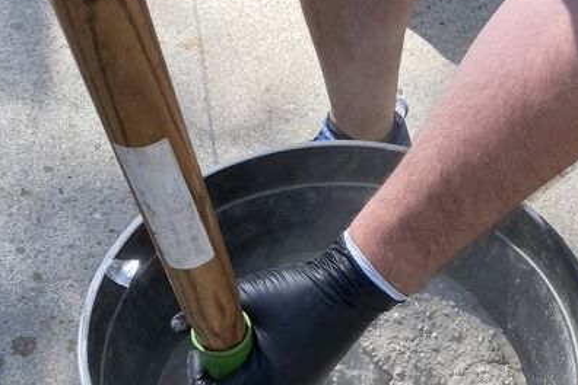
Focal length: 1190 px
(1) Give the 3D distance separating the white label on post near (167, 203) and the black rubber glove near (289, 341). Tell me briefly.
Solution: ~18.1 centimeters
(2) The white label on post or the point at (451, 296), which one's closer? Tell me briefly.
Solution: Should be the white label on post.
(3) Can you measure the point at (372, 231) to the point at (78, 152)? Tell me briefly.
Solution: Approximately 77.6 centimeters.
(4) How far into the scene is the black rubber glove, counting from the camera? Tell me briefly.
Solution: The camera is 97.5 centimeters from the black rubber glove.
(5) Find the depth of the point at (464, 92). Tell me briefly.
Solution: I'd estimate 87.9 centimeters.
